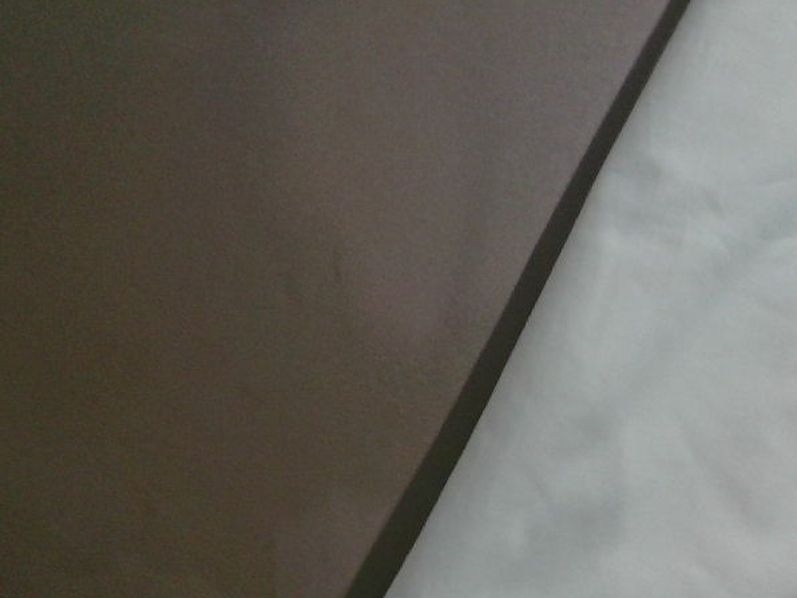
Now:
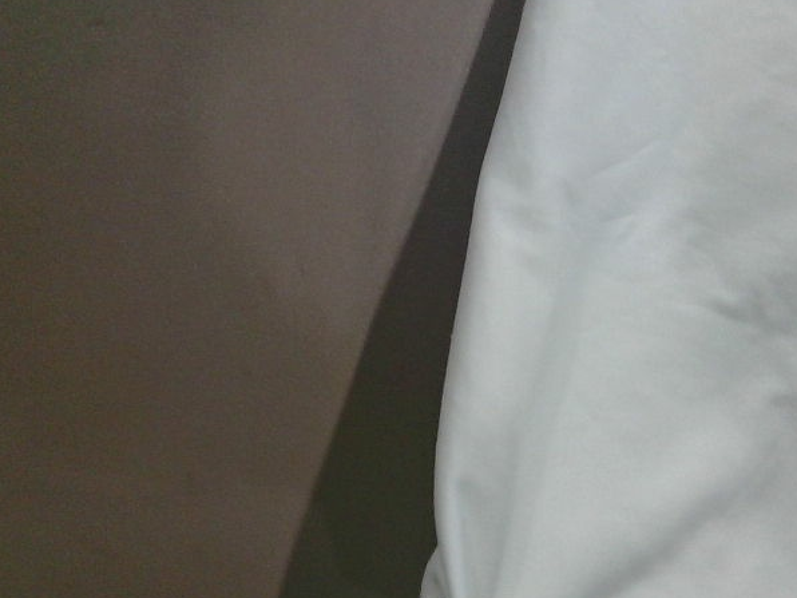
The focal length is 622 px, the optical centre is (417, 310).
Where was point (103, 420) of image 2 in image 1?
[52, 425]
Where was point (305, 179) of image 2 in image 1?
[362, 169]
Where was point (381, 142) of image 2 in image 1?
[464, 141]
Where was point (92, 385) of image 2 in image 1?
[47, 378]
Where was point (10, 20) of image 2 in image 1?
out of view
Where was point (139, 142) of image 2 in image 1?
[165, 83]
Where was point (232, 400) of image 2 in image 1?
[219, 428]
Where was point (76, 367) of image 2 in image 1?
[31, 351]
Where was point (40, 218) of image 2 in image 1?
[21, 154]
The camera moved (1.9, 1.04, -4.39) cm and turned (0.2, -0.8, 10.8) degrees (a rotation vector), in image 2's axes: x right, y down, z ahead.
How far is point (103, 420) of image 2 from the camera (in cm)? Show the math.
In image 1: (52, 425)
Lens distortion: small
Corrected for the turn = (52, 425) rotated by (-0.2, 0.8, -10.8) degrees = (91, 491)
Shift in y = 491 - 420 = 71 px
Pixels from centre = 491 - 310 = 181 px
Depth = (focal length * move down - pixels from centre * move ahead) / shift = (622 * 1.04 - 181 * (-4.39)) / 71 = (646.88 - (-794.59)) / 71 = 1441.47 / 71 = 20.3 cm
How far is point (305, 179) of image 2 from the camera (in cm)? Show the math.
In image 1: (362, 169)
Lens distortion: small
Corrected for the turn = (362, 169) rotated by (-0.2, 0.8, -10.8) degrees = (346, 183)
Shift in x = 346 - 305 = 41 px
Pixels from centre = 346 - 417 = -71 px
Depth = (focal length * move right - pixels from centre * move ahead) / shift = (622 * 1.9 - (-71) * (-4.39)) / 41 = (1181.8 - 311.69) / 41 = 870.11 / 41 = 21.2 cm
